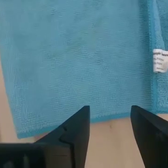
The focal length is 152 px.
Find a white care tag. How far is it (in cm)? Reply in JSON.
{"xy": [163, 59], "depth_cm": 15.0}
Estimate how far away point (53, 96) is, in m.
0.163
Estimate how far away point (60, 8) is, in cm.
16.9
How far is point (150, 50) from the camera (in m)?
0.162
